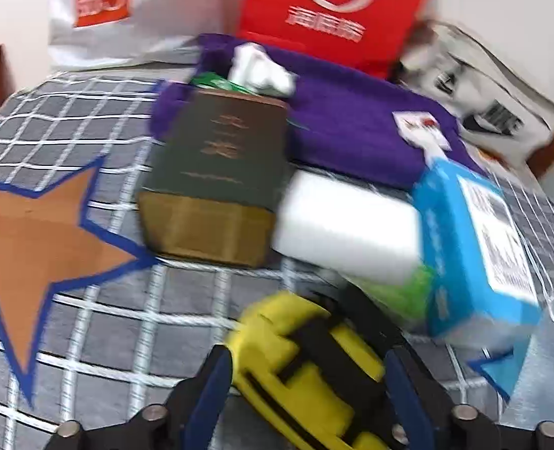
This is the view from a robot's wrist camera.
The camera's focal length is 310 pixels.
How far away does the point at <240, 76> sit from the point where this was shot? Reply in plain English.
Answer: The distance from the camera to the point at <240, 76> comes out to 30.9 centimetres.
Is the point at <433, 361> less than 8 centimetres away from where the picture was taken? (Y/N)
Answer: N
Which is at less depth: the point at <166, 30> or the point at <332, 393>? Reply in plain English.
Answer: The point at <166, 30> and the point at <332, 393> differ in depth, and the closer of them is the point at <332, 393>.
Can you tell how far the point at <64, 128> is from the camera? Reply in plain English.
Answer: The point at <64, 128> has a depth from the camera of 25.7 centimetres.
Give me the range from the camera to the point at <112, 361>. Reply in plain English.
Answer: By my estimate, the point at <112, 361> is 14.4 centimetres from the camera.
Under 89 centimetres from the camera, the point at <480, 117>? (Y/N)
Answer: Y
Based on this photo, what's the distance between the point at <112, 361> and the point at <240, 76>? Reply in plain English.
Answer: The straight-line distance between the point at <112, 361> and the point at <240, 76> is 29.0 centimetres.
